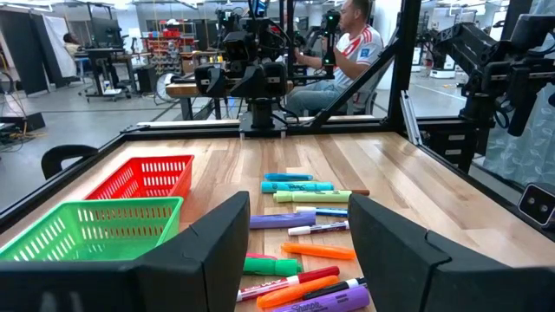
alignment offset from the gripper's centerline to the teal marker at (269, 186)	3cm left / 15cm down
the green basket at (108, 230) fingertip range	34cm
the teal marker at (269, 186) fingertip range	37cm
